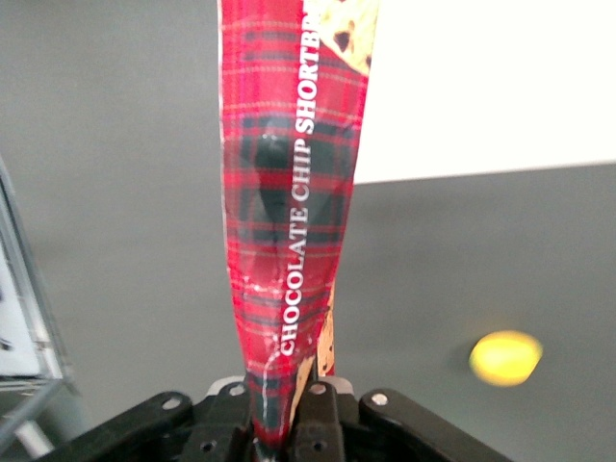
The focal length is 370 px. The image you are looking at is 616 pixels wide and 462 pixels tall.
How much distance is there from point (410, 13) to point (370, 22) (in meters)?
0.382

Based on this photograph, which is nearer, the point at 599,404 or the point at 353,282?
the point at 353,282

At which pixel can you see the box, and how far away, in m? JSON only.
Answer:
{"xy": [293, 221], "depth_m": 0.085}

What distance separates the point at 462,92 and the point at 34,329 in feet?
2.133

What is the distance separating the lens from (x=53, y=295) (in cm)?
51.6

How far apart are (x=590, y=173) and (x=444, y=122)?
0.186m

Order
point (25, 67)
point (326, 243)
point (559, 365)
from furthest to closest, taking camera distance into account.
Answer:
point (559, 365) > point (25, 67) > point (326, 243)

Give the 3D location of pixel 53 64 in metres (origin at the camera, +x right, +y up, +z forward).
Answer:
(-0.297, 0.199, 0.429)

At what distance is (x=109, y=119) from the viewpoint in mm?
445

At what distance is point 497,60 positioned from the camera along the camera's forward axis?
40.8cm

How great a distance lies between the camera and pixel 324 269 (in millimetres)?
97

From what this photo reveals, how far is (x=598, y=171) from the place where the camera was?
0.438m

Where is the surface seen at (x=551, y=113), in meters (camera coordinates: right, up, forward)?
(0.274, 0.140, 0.421)

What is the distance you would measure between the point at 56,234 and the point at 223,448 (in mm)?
517

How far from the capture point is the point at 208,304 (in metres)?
0.511

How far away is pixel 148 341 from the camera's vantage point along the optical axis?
0.531m

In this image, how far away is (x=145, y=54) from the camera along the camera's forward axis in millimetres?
423

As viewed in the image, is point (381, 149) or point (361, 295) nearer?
point (381, 149)
